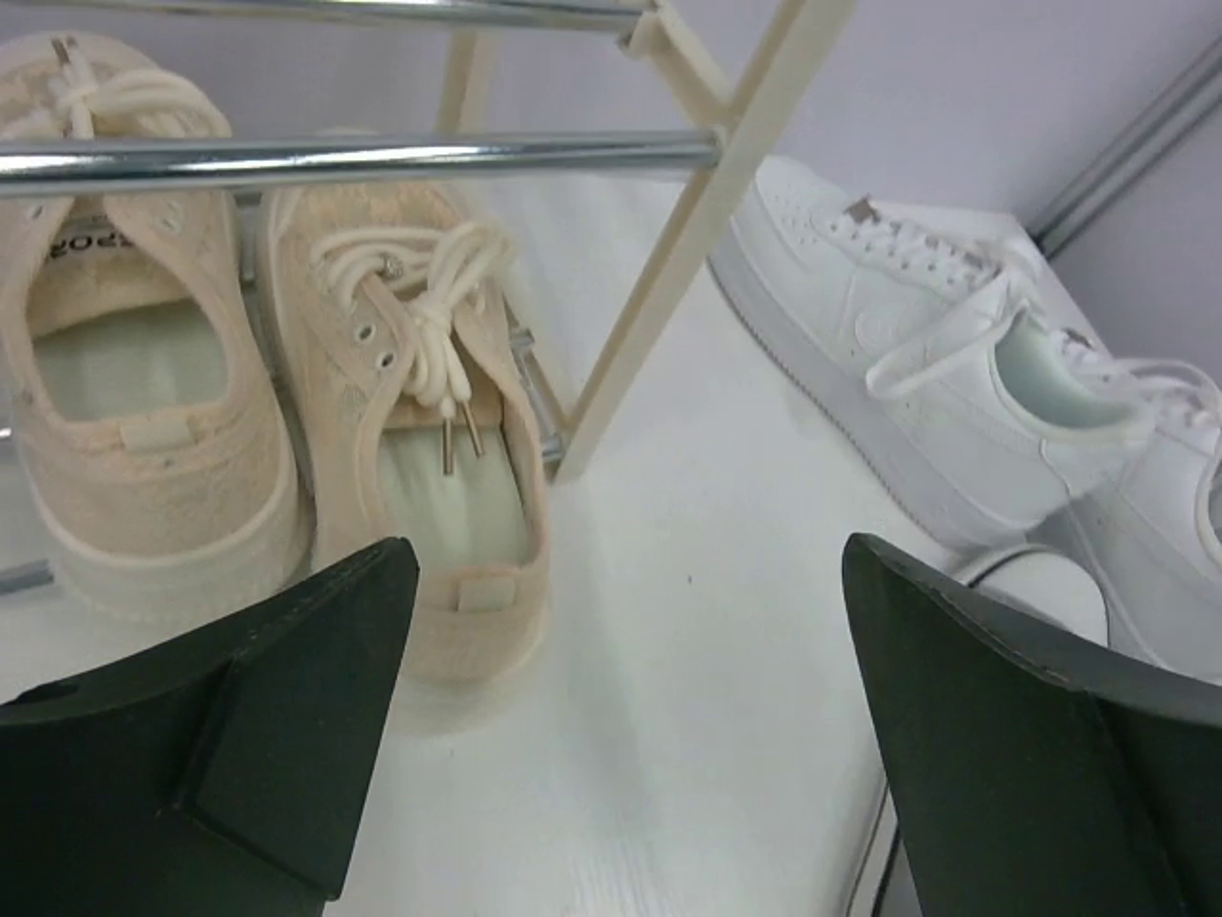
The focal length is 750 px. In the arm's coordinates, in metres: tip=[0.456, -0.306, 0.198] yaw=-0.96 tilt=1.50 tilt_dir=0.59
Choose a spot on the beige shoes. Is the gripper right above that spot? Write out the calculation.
Beige shoes: pixel (363, 383)
Where the gripper would land: (473, 760)
Error right in the image ≈ -0.065 m
Error up in the image ≈ 0.090 m
Image right, in the arm's axes = (cos(yaw), sin(yaw)) = (cos(-0.96), sin(-0.96)) = (0.574, -0.819)
Image up, in the arm's axes = (-sin(yaw), cos(yaw)) = (0.819, 0.574)
Move = error right × image right + error up × image up = -0.065 × (0.574, -0.819) + 0.090 × (0.819, 0.574) = (0.036, 0.105) m
Goal = tip + move = (0.456, -0.306) + (0.036, 0.105) = (0.492, -0.201) m
Length of the move = √(0.036² + 0.105²) = 0.111 m
Lined up (within 0.02 m)? 0.111 ≥ 0.02, so no
